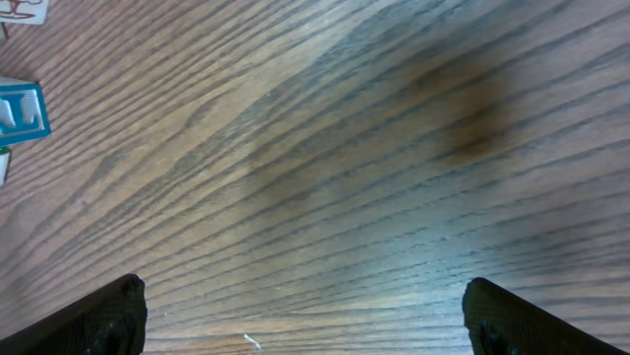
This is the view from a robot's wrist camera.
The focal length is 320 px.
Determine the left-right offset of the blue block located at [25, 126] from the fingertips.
My estimate is 0.155 m to the left.

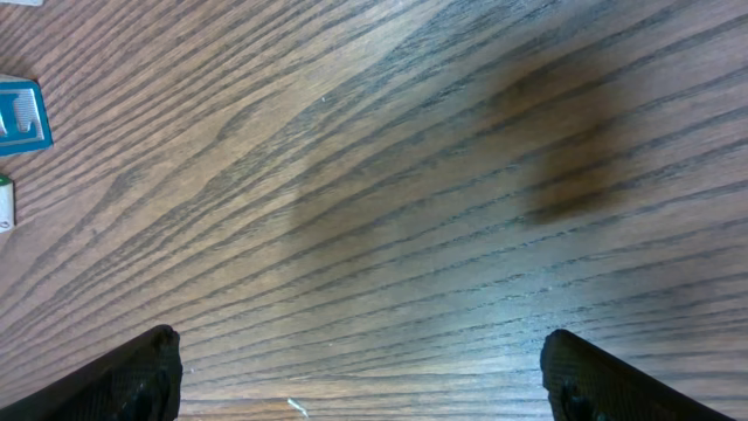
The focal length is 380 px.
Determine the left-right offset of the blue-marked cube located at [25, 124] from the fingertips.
My estimate is 0.149 m to the left.

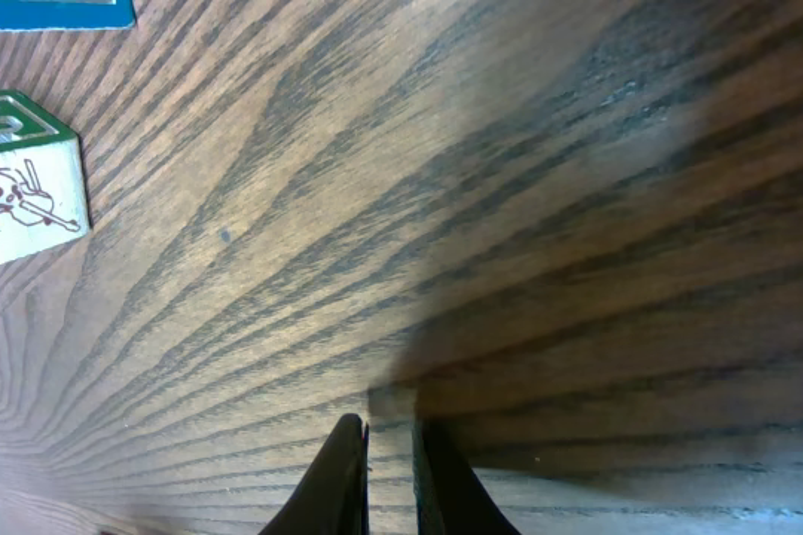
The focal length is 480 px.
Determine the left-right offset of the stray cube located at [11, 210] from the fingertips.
My estimate is 0.094 m to the left.

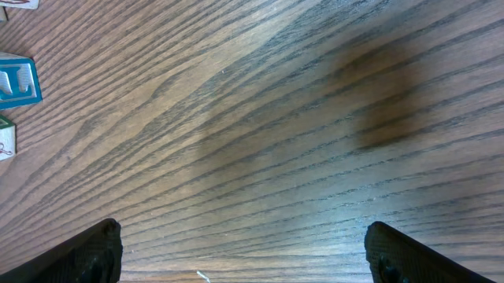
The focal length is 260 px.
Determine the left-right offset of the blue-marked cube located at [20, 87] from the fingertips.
My estimate is 0.147 m to the left.

